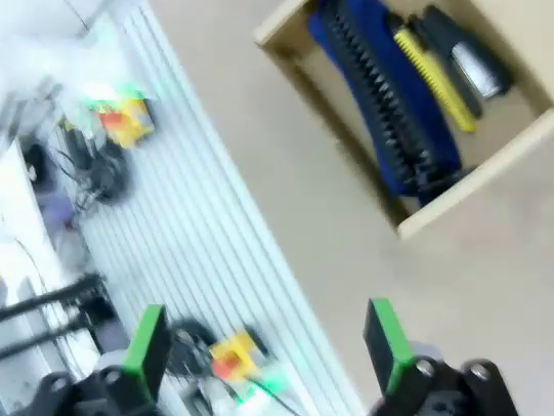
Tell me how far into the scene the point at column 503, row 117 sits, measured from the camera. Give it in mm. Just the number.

318

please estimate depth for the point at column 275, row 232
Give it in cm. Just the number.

46.5

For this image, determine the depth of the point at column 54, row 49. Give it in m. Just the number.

0.583

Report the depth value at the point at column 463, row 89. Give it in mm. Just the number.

317

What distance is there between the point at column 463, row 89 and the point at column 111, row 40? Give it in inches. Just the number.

29.1

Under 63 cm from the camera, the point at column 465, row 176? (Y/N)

Y.

